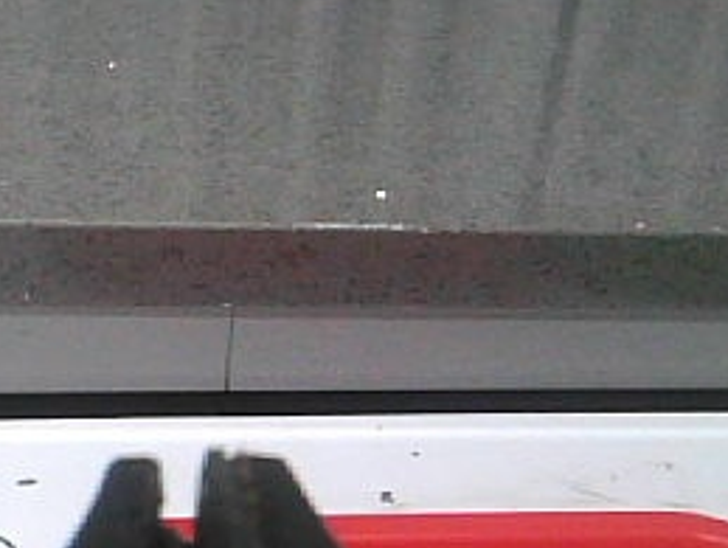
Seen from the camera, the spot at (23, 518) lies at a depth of 0.531 metres.
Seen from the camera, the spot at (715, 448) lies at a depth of 0.649 metres.
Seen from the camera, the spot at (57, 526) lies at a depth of 0.528 metres.
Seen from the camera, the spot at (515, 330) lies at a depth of 0.629 metres.
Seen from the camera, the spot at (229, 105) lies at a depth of 0.693 metres.
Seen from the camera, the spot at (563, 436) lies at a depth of 0.640 metres.
